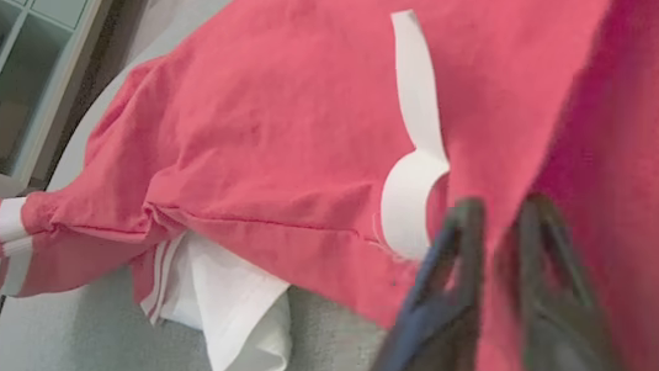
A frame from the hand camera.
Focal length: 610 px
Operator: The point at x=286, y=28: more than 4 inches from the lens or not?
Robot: Yes.
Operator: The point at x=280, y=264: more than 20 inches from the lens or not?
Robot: No.
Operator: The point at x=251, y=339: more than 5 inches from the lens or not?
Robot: Yes.
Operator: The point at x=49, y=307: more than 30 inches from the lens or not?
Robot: No.
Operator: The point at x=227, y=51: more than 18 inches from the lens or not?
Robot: No.
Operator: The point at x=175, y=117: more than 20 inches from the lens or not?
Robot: No.
